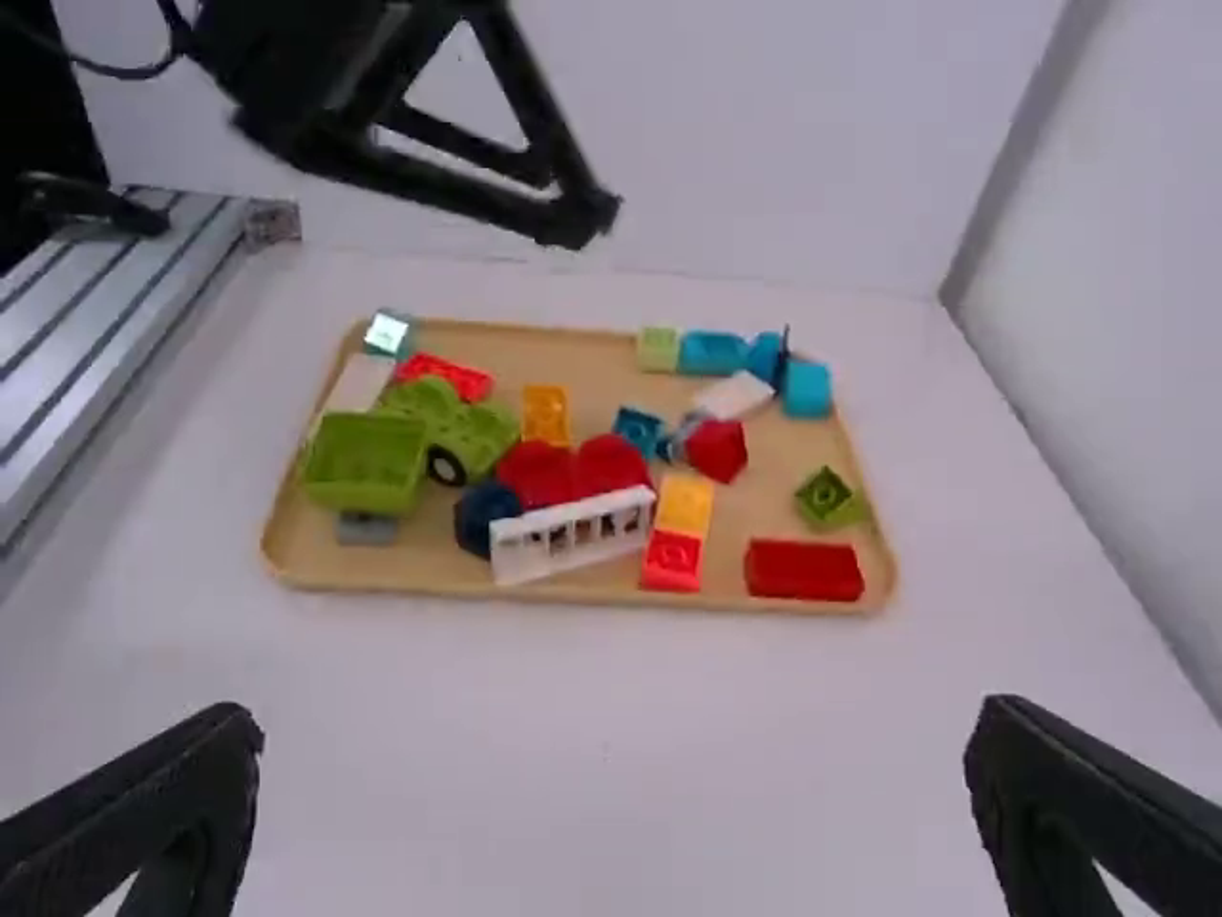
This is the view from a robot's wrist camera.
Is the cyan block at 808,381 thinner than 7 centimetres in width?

yes

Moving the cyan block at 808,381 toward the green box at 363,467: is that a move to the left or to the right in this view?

left

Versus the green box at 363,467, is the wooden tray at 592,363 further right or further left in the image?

right

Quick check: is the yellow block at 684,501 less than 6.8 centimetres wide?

yes

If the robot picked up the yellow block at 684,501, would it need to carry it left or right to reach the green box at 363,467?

left

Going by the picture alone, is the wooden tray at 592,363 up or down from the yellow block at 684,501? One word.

up

